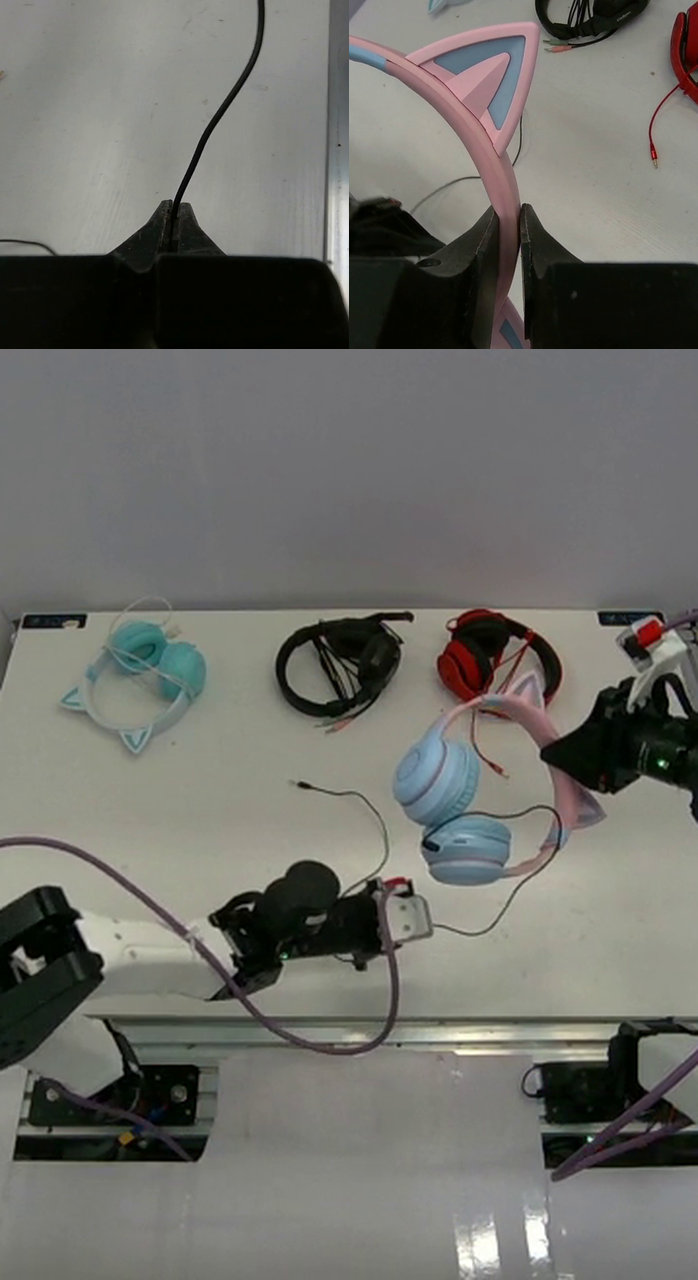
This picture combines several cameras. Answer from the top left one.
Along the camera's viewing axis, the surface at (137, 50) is 0.312 m out.
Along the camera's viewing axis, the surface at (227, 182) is 0.236 m out.
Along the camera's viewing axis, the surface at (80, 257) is 0.036 m out.
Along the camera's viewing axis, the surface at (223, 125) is 0.255 m out.
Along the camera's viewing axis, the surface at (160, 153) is 0.260 m out.
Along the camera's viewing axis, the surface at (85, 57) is 0.327 m out.
